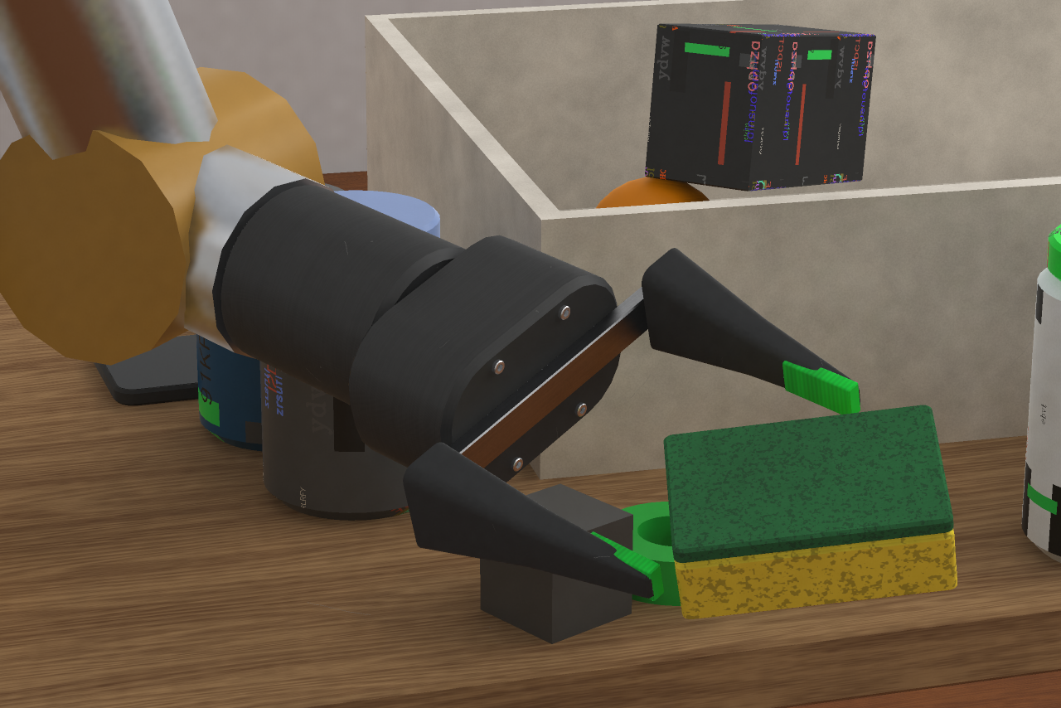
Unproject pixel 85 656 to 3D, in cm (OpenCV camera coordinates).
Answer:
(-17.0, 11.6, 110.3)

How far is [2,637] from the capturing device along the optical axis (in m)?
1.119

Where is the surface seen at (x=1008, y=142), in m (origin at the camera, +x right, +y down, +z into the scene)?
(0.284, -0.126, 1.709)

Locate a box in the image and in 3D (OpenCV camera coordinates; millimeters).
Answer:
(758,105), at (112, -122, 1409)

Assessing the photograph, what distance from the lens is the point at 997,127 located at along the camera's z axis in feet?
5.591

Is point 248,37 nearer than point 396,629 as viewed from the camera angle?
No

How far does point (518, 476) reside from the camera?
127.8 centimetres

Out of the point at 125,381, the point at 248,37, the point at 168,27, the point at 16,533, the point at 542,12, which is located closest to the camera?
the point at 168,27

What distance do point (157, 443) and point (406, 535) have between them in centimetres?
15.8

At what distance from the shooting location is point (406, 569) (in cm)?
118.1

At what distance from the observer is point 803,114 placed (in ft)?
4.756

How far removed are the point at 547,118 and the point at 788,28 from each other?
0.625ft

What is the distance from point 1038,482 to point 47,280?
41.3 centimetres

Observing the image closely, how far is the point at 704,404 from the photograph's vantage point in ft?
4.205

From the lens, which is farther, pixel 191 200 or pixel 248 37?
pixel 248 37

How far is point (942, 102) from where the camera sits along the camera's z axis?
1.690 m

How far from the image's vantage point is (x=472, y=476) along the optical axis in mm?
933

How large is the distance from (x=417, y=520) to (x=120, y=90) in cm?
20.7
